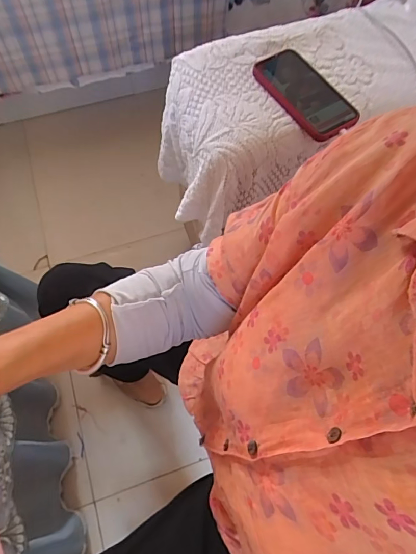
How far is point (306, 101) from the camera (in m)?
0.57
